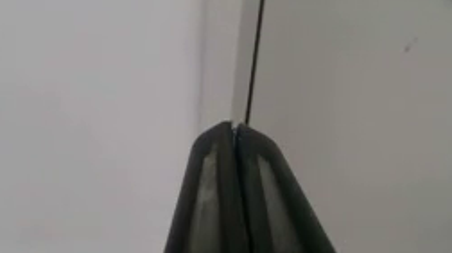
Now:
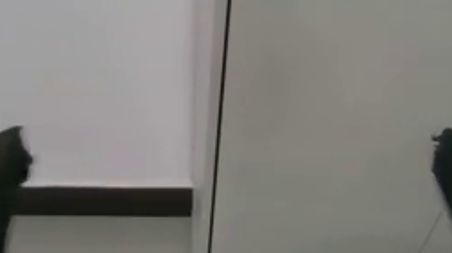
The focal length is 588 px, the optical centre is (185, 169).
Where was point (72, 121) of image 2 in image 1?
[71, 215]
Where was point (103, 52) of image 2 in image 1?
[102, 156]
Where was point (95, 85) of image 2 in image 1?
[95, 184]
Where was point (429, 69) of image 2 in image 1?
[445, 246]
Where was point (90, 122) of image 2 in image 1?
[89, 216]
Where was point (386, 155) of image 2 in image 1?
out of view
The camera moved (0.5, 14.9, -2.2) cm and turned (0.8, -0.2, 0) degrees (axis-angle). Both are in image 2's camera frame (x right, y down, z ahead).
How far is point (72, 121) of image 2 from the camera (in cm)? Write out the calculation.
In image 1: (71, 215)
Lens distortion: small
Without the rotation = (71, 215) rotated by (-0.8, 0.2, 0) degrees = (73, 223)
Disparity in y = 223 - 121 = 102 px
Pixels from centre = 223 - 169 = 54 px
Depth = (focal length · move down - pixels from centre · move ahead) / disparity = (588 · 14.9 - 54 · (-2.2)) / 102 = (8761.2 - (-118.8)) / 102 = 8880 / 102 = 87.1 cm
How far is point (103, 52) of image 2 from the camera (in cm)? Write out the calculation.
In image 1: (102, 156)
Lens distortion: small
Without the rotation = (102, 156) rotated by (-0.8, 0.2, 0) degrees = (104, 164)
Disparity in y = 164 - 52 = 112 px
Pixels from centre = 164 - 169 = -5 px
Depth = (focal length · move down - pixels from centre · move ahead) / disparity = (588 · 14.9 - (-5) · (-2.2)) / 112 = (8761.2 - 11) / 112 = 8750.2 / 112 = 78.1 cm
